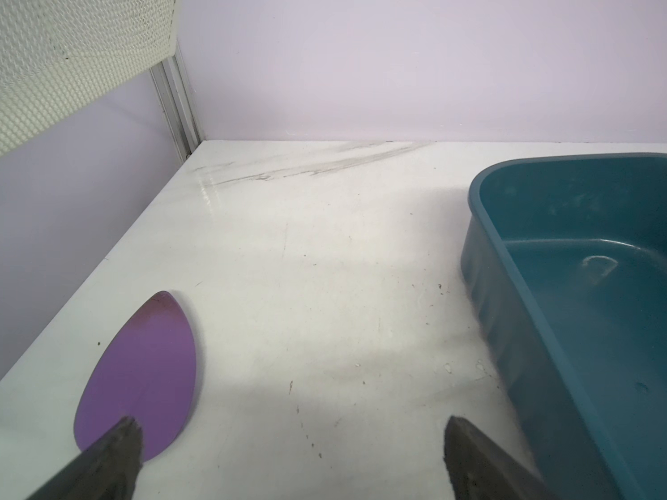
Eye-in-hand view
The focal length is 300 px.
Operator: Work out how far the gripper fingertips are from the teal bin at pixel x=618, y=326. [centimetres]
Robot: 21.8
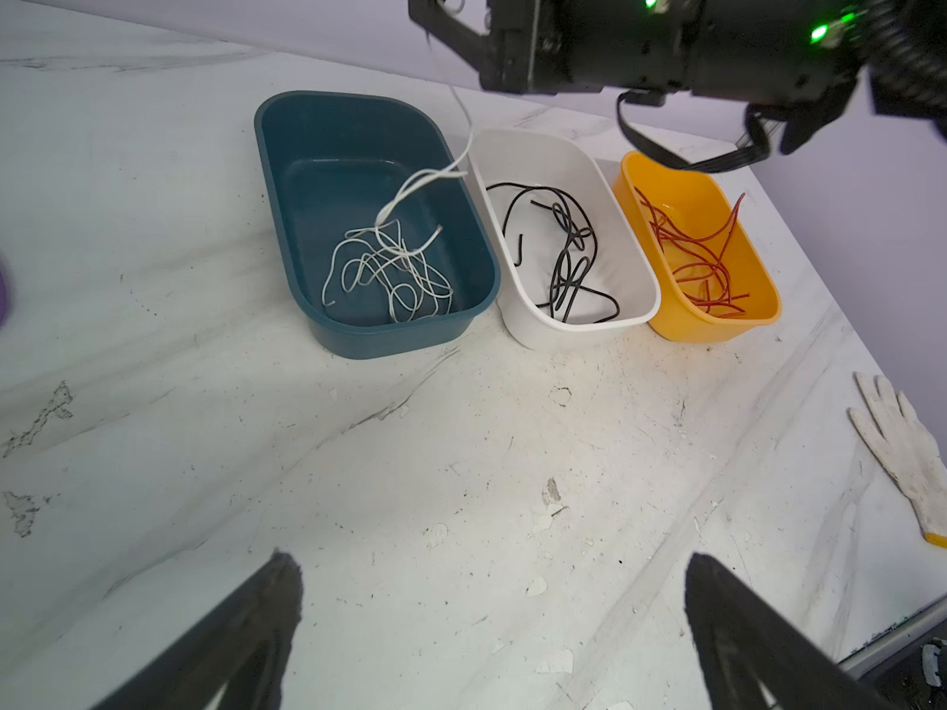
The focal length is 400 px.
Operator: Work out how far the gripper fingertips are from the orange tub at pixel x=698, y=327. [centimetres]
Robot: 40.5
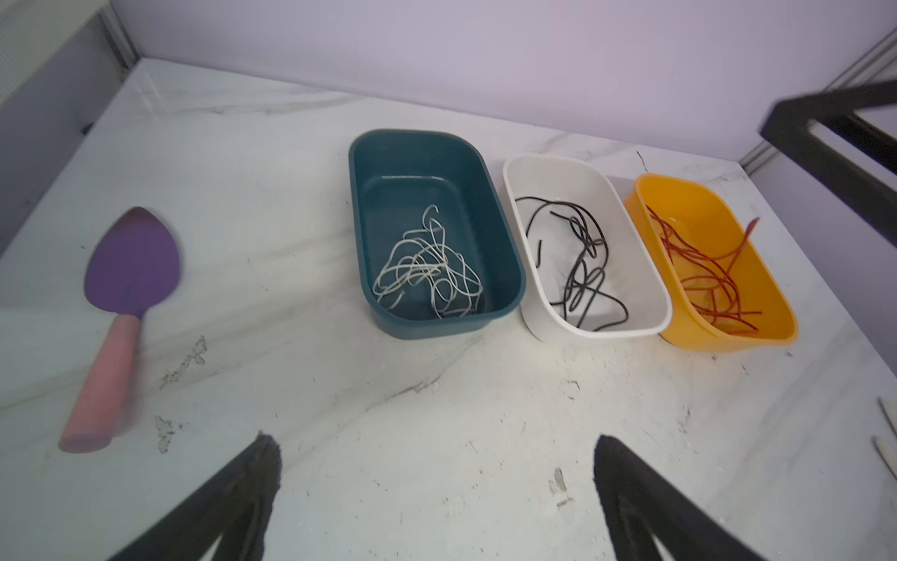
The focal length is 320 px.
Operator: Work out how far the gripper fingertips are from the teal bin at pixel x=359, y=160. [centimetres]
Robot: 34.3
